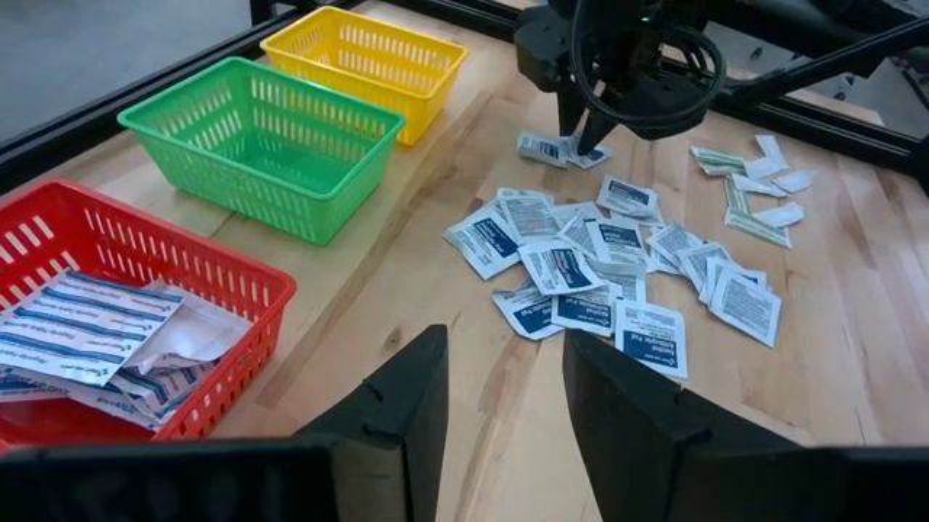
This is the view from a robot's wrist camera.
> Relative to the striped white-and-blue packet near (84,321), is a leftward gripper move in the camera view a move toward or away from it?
Toward.
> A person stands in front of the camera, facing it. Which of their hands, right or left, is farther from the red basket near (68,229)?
Left.
